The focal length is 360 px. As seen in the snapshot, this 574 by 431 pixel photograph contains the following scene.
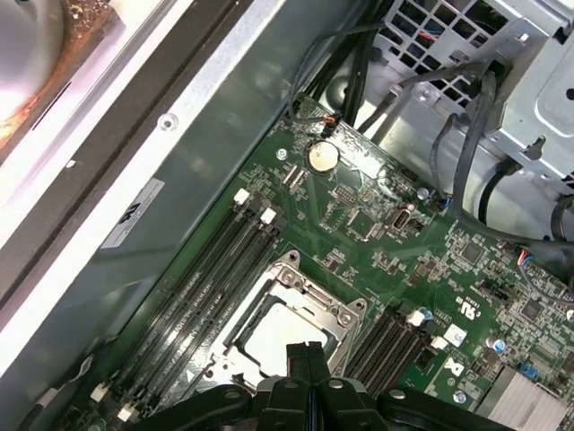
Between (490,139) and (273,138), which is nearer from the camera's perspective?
(490,139)

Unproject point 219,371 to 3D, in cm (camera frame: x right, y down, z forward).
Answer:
(-4.3, 9.8, 22.9)

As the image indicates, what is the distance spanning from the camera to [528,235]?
26.1 centimetres

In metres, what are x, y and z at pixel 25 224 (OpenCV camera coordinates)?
(-0.062, 0.001, 0.085)

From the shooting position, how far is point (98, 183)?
87 millimetres

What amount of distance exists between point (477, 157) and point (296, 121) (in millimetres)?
142

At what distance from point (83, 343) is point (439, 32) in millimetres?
264

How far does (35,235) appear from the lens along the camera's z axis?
0.278ft

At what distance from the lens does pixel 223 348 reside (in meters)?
0.23

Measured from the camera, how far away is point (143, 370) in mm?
228

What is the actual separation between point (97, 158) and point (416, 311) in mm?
202

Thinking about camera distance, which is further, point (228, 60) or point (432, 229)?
point (432, 229)

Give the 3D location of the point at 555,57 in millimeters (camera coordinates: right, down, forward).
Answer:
(129, -77, 168)

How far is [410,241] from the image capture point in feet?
0.80

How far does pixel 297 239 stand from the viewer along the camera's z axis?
23.9 centimetres

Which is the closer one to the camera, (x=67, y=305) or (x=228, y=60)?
(x=228, y=60)

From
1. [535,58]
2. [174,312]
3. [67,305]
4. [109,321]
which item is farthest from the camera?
[174,312]

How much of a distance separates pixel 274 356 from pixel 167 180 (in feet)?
0.47

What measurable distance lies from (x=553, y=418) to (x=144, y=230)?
0.28 metres

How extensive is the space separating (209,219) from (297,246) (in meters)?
0.06

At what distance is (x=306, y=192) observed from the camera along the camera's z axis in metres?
0.24

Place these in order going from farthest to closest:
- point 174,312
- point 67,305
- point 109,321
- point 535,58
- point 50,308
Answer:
point 174,312, point 109,321, point 535,58, point 67,305, point 50,308

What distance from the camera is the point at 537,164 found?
0.556 feet
